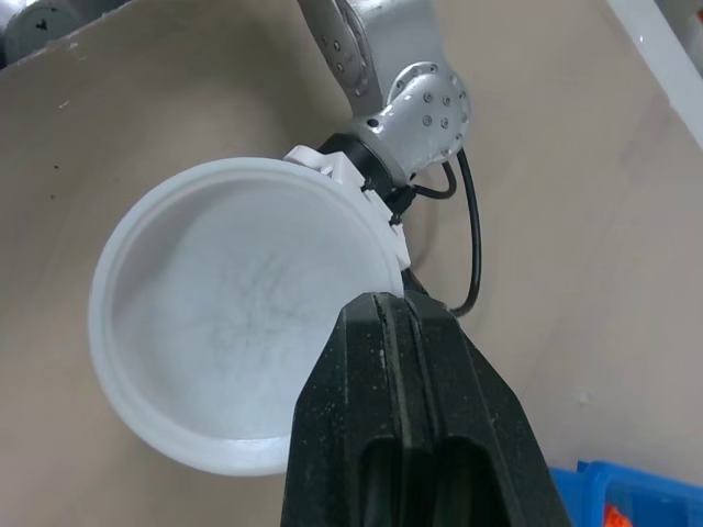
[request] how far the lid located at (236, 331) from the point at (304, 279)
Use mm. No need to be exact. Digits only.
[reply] 22
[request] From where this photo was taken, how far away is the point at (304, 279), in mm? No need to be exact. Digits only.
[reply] 110
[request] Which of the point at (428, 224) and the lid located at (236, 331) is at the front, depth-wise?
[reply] lid located at (236, 331)
